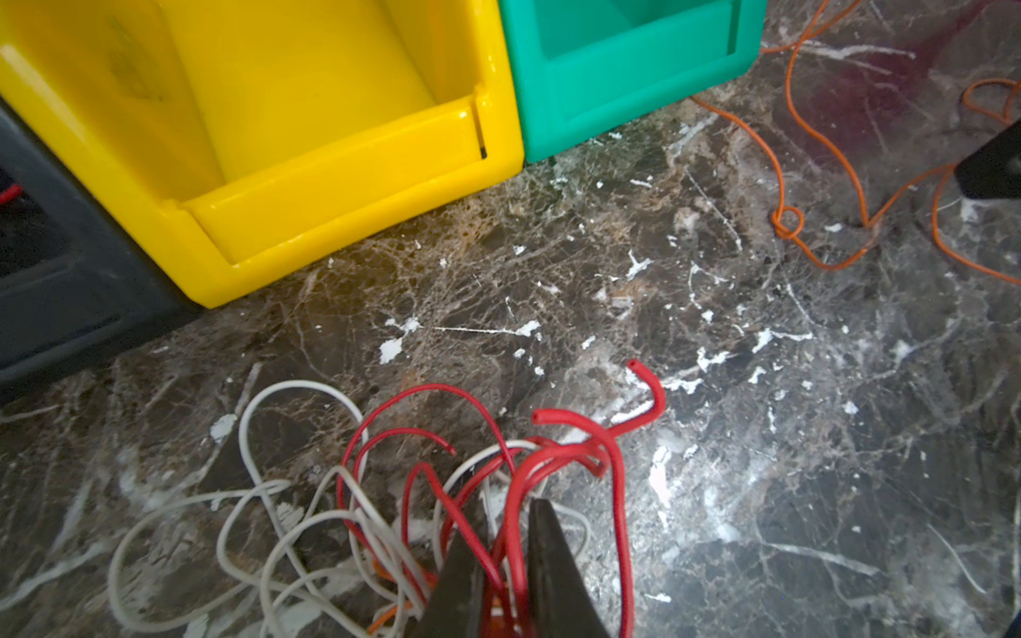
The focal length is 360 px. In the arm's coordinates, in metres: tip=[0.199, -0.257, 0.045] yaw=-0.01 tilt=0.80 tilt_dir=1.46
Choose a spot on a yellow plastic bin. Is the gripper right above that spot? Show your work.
Yellow plastic bin: pixel (260, 129)
Spot straight below the gripper: (506, 521)
Gap right in the picture: about -0.107 m
Gap up in the picture: about 0.145 m
Picture right, in the arm's axes = (cos(yaw), sin(yaw)) = (cos(-0.01), sin(-0.01)) = (1.000, -0.010)
Picture up, in the arm's axes = (-sin(yaw), cos(yaw)) = (0.010, 1.000)
Move = gap right * picture right + gap up * picture up = -0.107 * (1.000, -0.010) + 0.145 * (0.010, 1.000) = (-0.106, 0.146) m
New position = tip + move = (0.199, -0.257) + (-0.106, 0.146) = (0.093, -0.111) m
Distance to move = sqrt((-0.106)^2 + 0.146^2) = 0.180 m
Lined up (within 0.02 m)? 0.180 >= 0.02, so no
